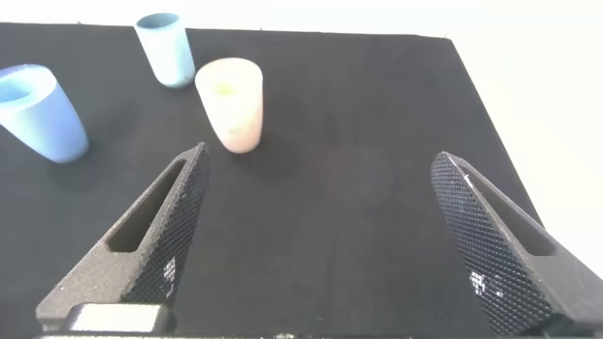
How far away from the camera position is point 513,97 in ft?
1.655

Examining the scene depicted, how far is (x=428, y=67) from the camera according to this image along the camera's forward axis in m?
0.569

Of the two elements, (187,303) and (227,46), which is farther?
(227,46)

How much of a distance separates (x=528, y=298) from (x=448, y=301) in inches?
10.43

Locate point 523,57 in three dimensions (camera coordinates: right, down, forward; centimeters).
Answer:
(43.4, -22.3, 58.6)

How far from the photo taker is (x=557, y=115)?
0.475 metres

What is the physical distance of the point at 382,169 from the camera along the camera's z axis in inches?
16.04

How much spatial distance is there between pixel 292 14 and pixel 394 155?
16.26 inches

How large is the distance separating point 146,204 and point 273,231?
0.864 ft

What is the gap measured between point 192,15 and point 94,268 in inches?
28.59

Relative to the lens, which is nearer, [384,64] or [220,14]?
[384,64]

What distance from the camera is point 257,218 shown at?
1.185 ft

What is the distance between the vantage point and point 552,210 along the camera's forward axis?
1.200ft

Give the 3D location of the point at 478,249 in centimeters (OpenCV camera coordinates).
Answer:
(5.6, 2.4, 9.4)

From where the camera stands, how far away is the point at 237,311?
0.972ft

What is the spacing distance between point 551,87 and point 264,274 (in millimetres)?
574

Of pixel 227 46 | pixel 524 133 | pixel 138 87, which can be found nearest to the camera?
pixel 524 133

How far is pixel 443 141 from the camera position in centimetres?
44.0

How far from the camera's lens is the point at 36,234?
0.348 m

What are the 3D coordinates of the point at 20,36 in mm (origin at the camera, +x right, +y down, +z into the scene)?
(-599, -294, 651)

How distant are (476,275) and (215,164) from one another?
0.364 metres

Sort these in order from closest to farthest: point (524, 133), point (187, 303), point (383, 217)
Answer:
point (187, 303) < point (383, 217) < point (524, 133)

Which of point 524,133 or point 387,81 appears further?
point 387,81
